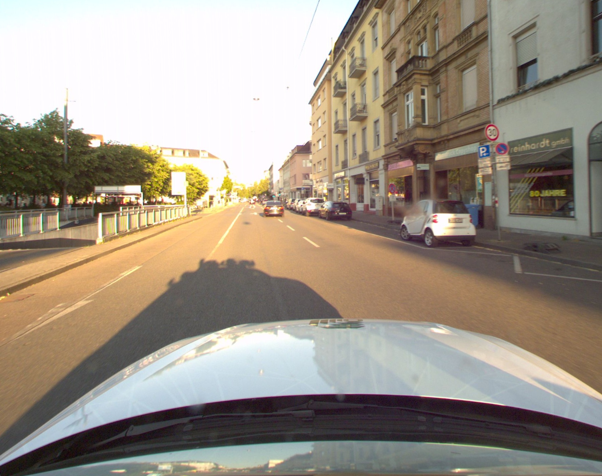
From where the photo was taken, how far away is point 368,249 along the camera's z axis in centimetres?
988

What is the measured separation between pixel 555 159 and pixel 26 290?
15897mm

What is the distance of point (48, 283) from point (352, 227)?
1301 cm

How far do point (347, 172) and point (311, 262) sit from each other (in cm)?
2677

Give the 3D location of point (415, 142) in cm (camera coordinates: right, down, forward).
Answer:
(627, -507, 1689)

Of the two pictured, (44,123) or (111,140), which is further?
(111,140)

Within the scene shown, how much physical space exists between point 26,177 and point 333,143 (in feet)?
91.5

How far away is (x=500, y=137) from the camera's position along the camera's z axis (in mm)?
12275

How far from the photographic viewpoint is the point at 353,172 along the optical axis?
3148cm

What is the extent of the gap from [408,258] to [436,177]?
1068 cm

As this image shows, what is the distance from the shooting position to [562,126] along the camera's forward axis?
959 centimetres

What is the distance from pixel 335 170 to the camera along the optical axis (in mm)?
38323

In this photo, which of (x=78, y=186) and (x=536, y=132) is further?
(x=78, y=186)

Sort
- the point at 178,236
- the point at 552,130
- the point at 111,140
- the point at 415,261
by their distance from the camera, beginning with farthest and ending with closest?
1. the point at 111,140
2. the point at 178,236
3. the point at 552,130
4. the point at 415,261

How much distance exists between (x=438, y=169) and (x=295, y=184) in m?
58.6

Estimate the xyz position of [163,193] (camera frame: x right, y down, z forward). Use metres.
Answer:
(-17.54, -5.93, 44.34)

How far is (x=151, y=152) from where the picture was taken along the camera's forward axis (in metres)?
40.0

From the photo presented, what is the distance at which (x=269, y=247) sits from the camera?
35.1ft

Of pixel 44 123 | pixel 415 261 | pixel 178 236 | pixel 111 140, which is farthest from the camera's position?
pixel 111 140

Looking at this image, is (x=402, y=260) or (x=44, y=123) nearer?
(x=402, y=260)

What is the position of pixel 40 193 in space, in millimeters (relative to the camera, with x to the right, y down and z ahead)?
(-20474, -3627, 28060)

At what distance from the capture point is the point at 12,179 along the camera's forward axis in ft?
80.2

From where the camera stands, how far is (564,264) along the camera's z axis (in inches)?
287
